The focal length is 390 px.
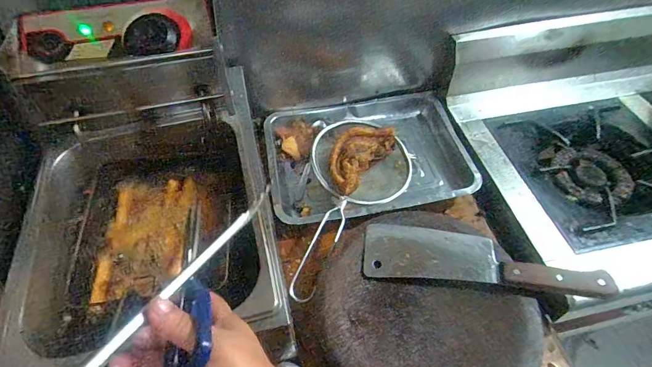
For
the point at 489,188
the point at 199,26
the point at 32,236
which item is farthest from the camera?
the point at 489,188

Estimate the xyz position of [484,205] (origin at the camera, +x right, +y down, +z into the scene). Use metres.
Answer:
(0.265, 0.038, 0.645)

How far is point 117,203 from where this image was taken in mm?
552

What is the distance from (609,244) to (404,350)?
0.372m

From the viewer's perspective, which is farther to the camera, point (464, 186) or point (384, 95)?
point (384, 95)

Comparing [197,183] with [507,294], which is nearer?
[507,294]

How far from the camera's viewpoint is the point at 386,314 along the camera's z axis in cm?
48.9

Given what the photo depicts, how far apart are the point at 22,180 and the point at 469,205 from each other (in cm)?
65.0

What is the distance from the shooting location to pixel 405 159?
690 millimetres

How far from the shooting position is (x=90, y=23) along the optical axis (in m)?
0.517

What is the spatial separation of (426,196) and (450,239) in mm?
125

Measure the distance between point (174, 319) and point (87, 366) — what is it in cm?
5.3

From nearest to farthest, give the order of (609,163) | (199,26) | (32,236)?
(32,236)
(199,26)
(609,163)

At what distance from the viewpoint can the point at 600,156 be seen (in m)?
0.719

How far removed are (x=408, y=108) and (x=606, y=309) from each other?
1.565ft

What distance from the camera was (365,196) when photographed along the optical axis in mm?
656

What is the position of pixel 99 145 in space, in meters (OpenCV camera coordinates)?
(-0.312, -0.053, 0.533)

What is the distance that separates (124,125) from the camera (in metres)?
0.539

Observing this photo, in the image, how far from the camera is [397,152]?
0.698m

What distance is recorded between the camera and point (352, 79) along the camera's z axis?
2.716 feet

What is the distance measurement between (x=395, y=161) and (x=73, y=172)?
49.5 cm

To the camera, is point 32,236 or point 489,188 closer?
point 32,236

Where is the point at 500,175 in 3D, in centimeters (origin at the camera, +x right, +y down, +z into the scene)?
(31.2, -1.4, 69.4)
